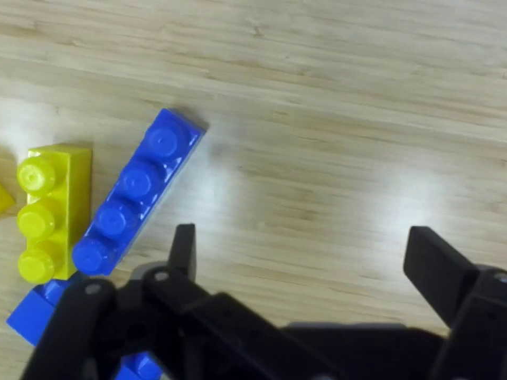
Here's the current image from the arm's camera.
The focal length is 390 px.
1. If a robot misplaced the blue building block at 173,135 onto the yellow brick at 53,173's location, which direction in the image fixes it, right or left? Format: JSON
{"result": "right"}
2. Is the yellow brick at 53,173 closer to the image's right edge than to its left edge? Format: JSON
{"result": "no"}
